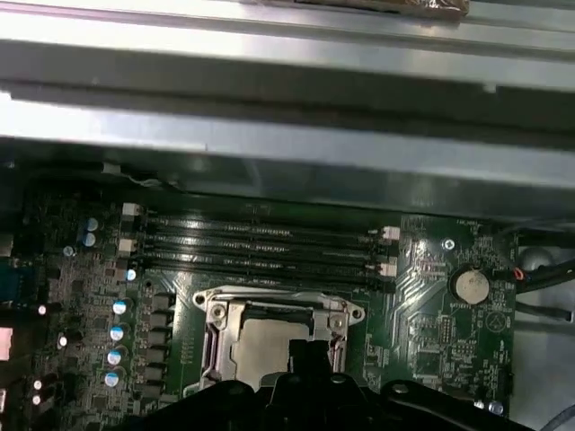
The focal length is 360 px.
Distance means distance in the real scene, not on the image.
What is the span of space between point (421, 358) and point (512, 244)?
0.09 m

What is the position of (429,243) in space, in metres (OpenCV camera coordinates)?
(0.087, 0.015, 0.216)

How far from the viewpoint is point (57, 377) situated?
0.21 m

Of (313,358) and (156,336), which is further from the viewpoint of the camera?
(156,336)

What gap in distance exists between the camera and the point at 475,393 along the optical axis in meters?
0.21

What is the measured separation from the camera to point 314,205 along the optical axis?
8.13 inches

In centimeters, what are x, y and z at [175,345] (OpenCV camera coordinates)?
(-6.5, 7.5, 21.1)

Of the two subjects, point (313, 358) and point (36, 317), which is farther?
point (36, 317)

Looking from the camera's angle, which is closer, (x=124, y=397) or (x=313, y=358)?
(x=313, y=358)

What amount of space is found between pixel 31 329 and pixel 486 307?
265mm

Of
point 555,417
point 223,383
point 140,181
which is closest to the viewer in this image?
point 223,383

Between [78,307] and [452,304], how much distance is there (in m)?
0.23

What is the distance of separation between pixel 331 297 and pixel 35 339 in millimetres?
173

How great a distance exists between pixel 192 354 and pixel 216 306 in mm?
33

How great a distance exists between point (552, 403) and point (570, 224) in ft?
0.38

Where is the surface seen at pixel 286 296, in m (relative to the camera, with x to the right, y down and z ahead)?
(0.000, 0.046, 0.211)

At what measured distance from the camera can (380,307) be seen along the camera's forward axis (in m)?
0.21

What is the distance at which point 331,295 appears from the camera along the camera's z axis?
0.21 meters

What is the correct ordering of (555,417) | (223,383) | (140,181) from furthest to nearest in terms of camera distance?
1. (555,417)
2. (140,181)
3. (223,383)

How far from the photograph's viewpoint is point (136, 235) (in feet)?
0.66

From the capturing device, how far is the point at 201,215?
0.21m

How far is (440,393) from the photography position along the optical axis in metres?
0.10

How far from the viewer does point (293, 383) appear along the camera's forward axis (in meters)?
0.11
